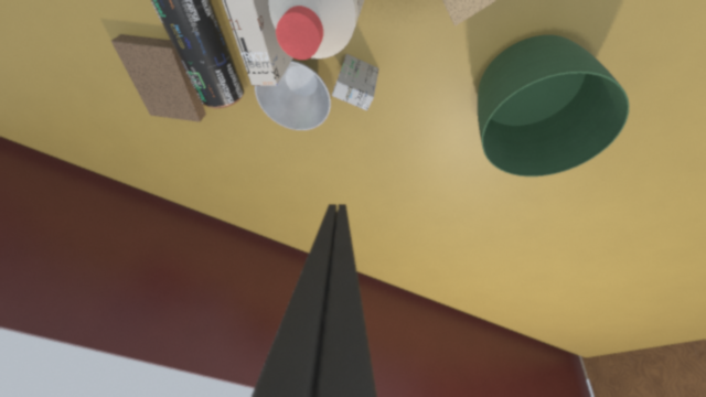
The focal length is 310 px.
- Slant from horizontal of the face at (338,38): 53°
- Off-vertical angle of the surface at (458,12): 90°
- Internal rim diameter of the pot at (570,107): 116 mm
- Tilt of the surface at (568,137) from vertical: 3°
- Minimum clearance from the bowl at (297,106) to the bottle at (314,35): 39 mm
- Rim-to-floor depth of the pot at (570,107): 83 mm
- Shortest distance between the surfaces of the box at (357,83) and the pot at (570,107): 109 mm
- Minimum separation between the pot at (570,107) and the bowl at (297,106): 160 mm
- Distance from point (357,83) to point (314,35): 120 mm
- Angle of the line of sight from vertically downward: 50°
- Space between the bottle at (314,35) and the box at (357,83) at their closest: 38 mm
